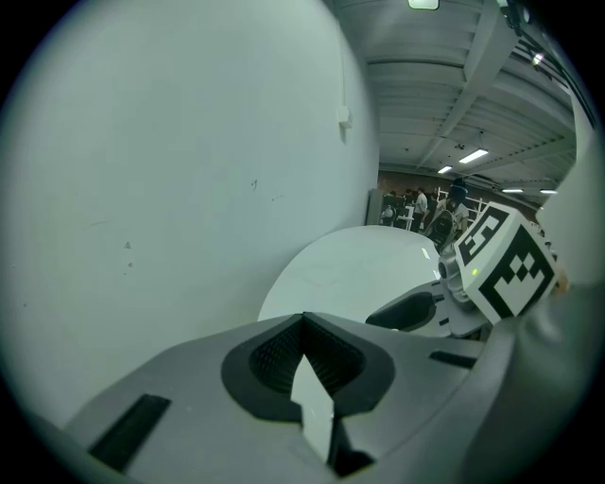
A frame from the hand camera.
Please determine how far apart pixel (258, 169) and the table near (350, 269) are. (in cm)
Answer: 34.1
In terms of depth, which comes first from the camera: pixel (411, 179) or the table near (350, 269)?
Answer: table near (350, 269)
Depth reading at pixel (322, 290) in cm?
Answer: 29.8
